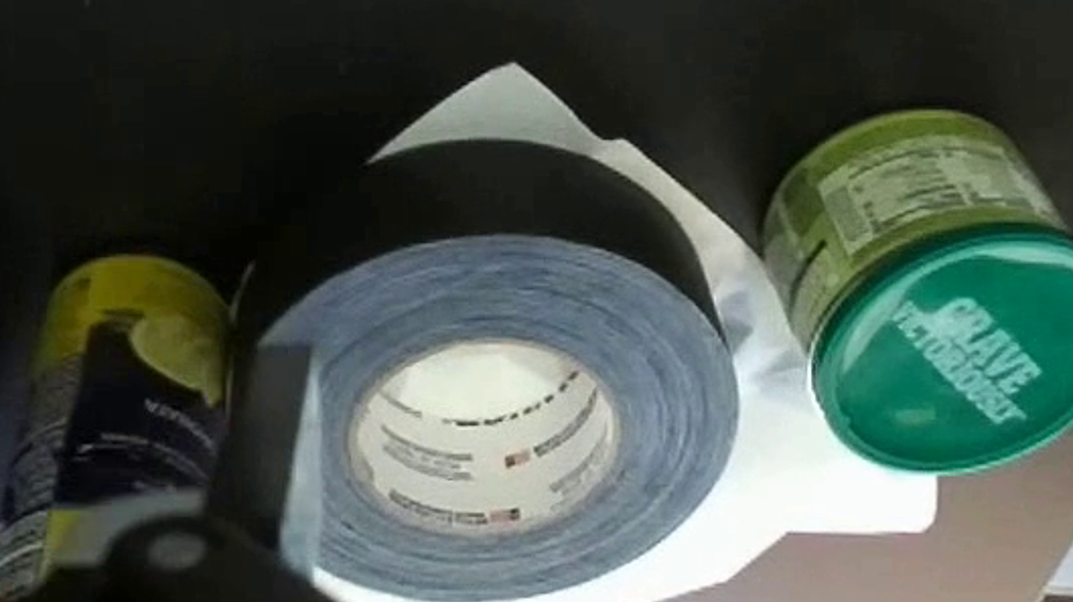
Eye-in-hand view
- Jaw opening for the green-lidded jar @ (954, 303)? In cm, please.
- 7.7 centimetres, roughly.
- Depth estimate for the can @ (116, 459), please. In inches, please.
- It's 15.0 inches away.
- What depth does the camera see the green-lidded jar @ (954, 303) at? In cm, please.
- Depth: 38.7 centimetres.
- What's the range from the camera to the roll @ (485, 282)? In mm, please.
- 407 millimetres from the camera.
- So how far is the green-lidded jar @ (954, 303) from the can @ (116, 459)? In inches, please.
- The distance is about 8.7 inches.
